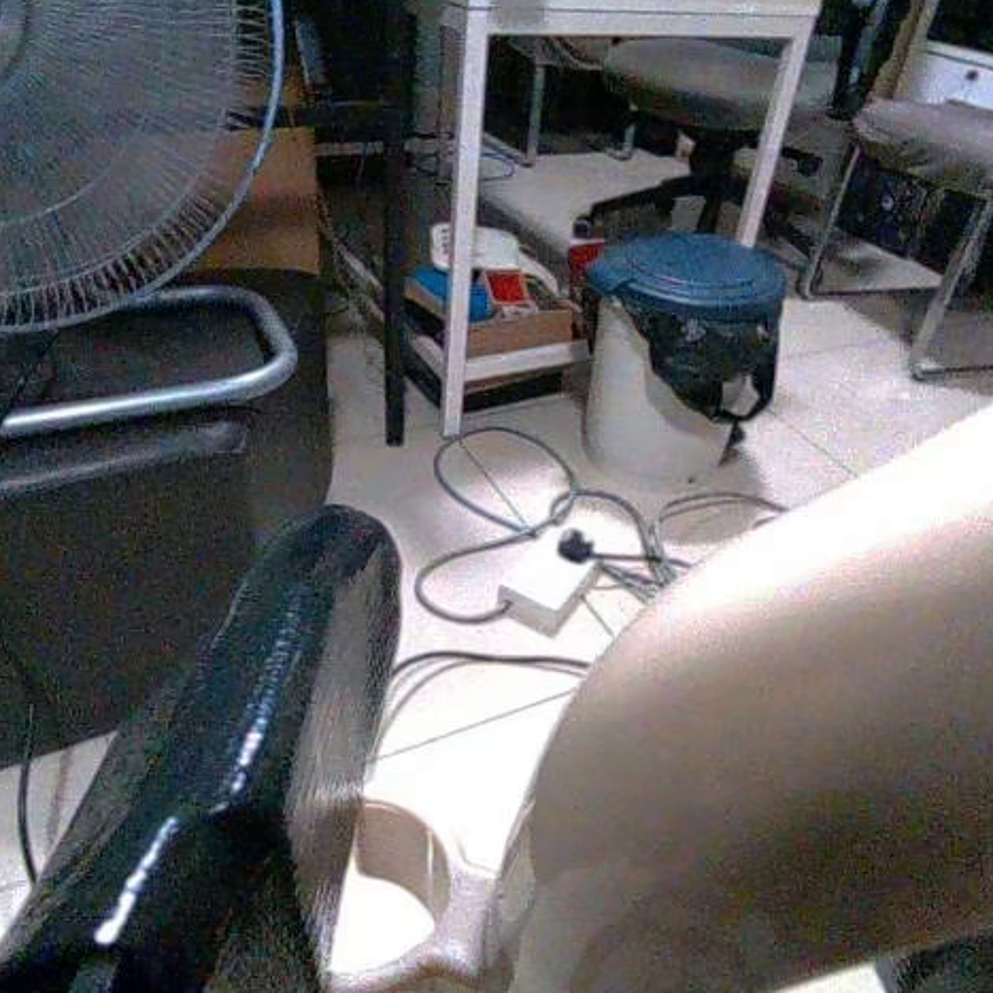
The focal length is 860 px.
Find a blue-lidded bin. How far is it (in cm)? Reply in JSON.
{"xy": [687, 328], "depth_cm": 105.7}
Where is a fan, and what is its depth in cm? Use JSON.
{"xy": [37, 154], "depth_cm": 61.2}
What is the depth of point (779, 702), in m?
0.077
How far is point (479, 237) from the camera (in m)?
1.350
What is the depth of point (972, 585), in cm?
6.8
